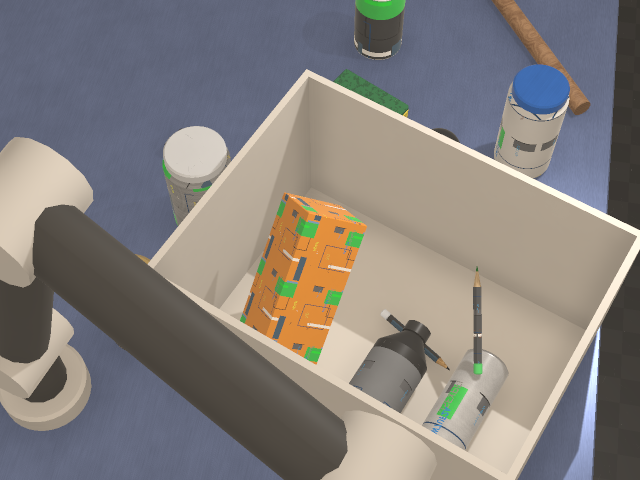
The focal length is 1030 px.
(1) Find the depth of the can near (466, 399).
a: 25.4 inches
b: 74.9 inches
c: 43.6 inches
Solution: c
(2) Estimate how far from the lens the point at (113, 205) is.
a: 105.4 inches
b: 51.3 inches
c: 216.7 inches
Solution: b
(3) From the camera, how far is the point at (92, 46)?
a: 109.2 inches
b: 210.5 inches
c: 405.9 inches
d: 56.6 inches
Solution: d
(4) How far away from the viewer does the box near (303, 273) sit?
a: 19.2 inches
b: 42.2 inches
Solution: b
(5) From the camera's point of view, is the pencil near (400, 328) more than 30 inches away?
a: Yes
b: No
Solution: a
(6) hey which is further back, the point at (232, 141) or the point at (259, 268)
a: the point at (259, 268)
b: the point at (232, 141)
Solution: b
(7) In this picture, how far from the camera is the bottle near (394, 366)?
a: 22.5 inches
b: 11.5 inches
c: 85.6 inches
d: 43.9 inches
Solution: d
